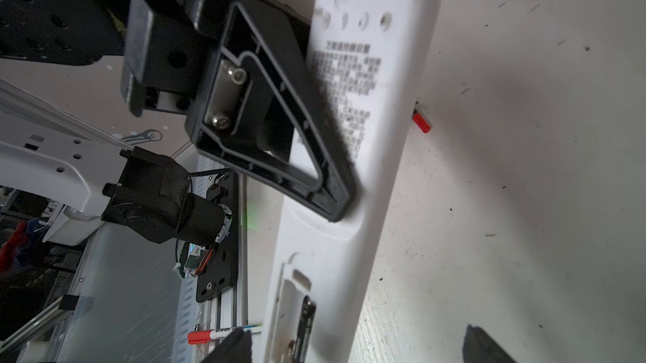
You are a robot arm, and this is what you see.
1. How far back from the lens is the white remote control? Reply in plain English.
Approximately 0.086 metres.
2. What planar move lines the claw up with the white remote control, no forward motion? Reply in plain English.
Shift it 0.006 metres right and 0.095 metres up.
